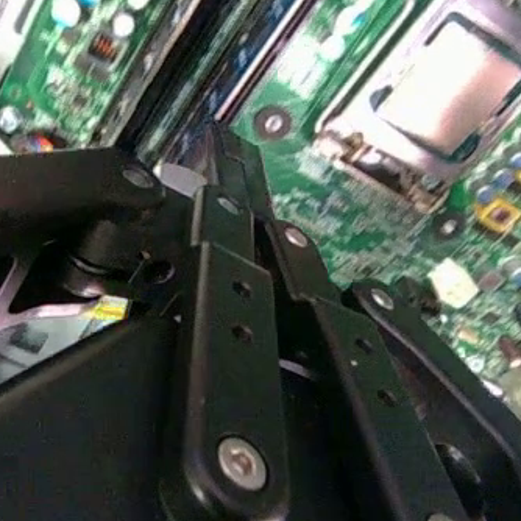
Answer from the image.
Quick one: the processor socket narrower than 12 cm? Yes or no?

Yes

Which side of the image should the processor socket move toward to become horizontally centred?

Left

